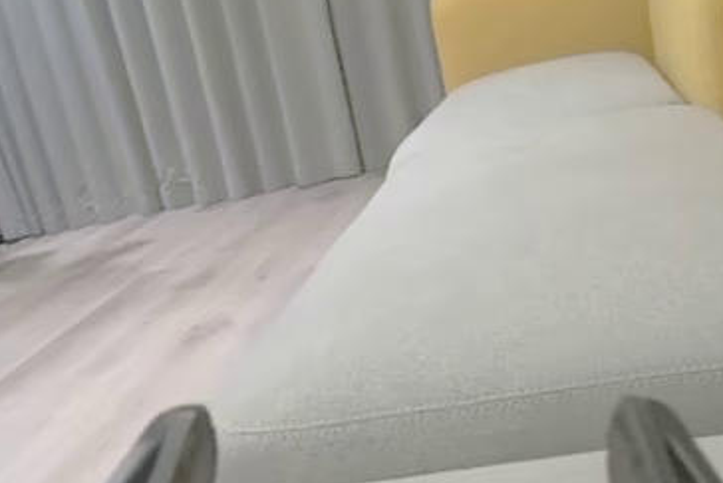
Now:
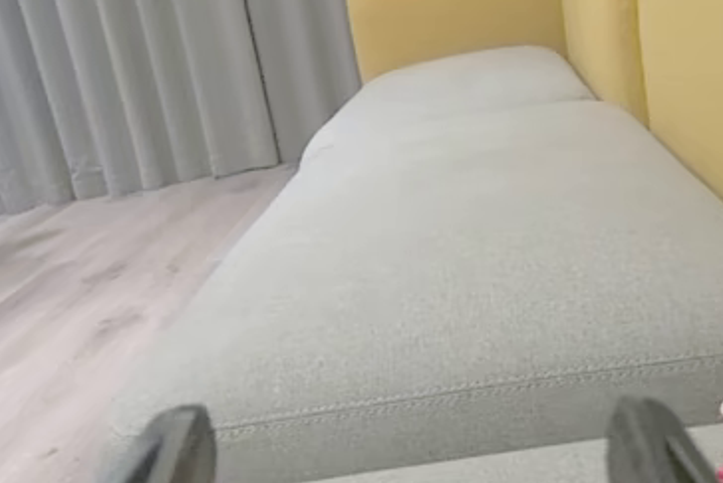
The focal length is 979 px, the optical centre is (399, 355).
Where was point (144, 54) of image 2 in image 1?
[231, 67]
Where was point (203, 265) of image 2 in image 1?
[289, 272]
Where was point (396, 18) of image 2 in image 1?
[480, 27]
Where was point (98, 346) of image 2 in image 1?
[189, 351]
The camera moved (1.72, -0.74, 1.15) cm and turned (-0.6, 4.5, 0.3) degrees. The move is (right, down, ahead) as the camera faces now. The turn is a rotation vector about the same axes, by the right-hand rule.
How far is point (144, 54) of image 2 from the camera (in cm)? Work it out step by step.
Same point in image 1: (231, 67)
Lens distortion: small
With the camera's turn undone = (231, 67) rotated by (0.6, -4.5, -0.3) degrees = (148, 52)
Disparity in x = 148 - 144 = 4 px, too small to triangulate
Depth by eye ~ 380.9 cm
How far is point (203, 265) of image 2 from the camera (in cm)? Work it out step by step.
Same point in image 1: (289, 272)
Lens distortion: small
With the camera's turn undone = (289, 272) rotated by (0.6, -4.5, -0.3) degrees = (210, 261)
Disparity in x = 210 - 203 = 7 px, too small to triangulate
Depth by eye ~ 255.1 cm
